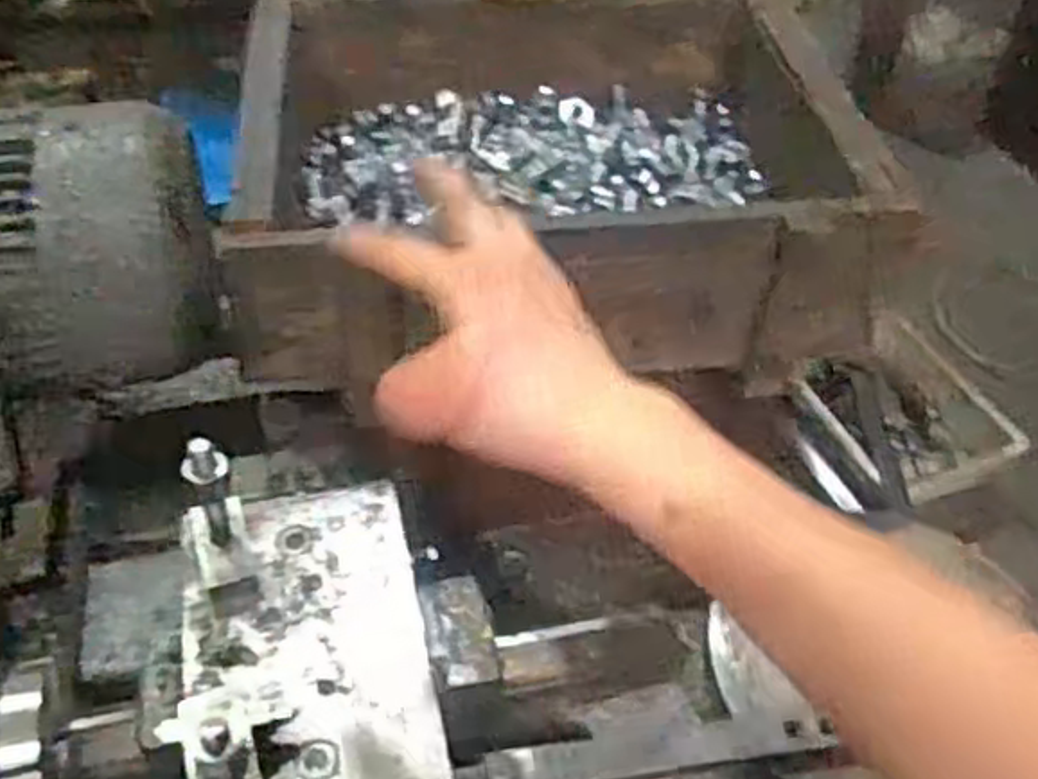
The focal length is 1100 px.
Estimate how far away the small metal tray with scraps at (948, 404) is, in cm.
87.4
